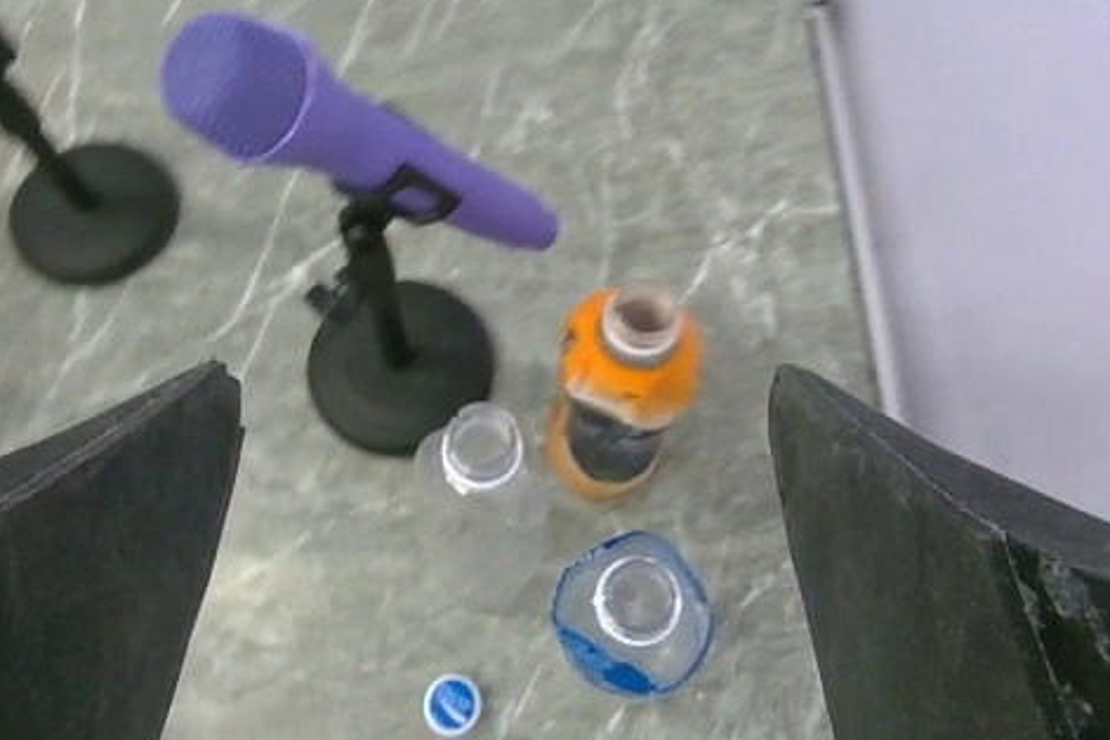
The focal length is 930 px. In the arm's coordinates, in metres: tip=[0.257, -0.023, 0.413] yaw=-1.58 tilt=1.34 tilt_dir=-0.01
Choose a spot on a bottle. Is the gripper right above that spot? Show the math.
Bottle: pixel (630, 347)
Where the gripper would land: (535, 622)
Error right in the image ~ 0.040 m
Error up in the image ~ 0.085 m
Image right, in the arm's axes = (cos(yaw), sin(yaw)) = (cos(-1.58), sin(-1.58)) = (-0.009, -1.000)
Image up, in the arm's axes = (-sin(yaw), cos(yaw)) = (1.000, -0.009)
Move = error right * image right + error up * image up = 0.040 * (-0.009, -1.000) + 0.085 * (1.000, -0.009) = (0.085, -0.041) m
Goal = tip + move = (0.257, -0.023) + (0.085, -0.041) = (0.342, -0.064) m
Distance to move = sqrt(0.085**2 + (-0.041)**2) = 0.094 m
Lined up (within 0.02 m)? 0.094 >= 0.02, so no
